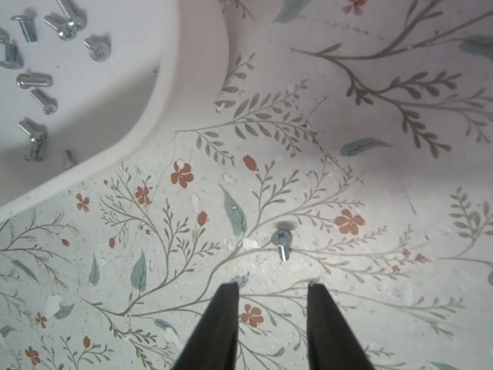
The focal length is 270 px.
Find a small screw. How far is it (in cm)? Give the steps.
Pixel: (49, 108)
Endpoints: (31, 90), (53, 113)
Size in the image = sqrt((53 - 31)^2 + (113 - 90)^2) = 32 px
Physical size: about 2.4 cm
Distance = focal length * physical size / size in the image = 270 * 2.4 / 32 = 20.2 cm
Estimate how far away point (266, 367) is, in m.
0.175
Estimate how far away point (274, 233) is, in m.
0.156
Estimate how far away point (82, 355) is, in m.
0.233
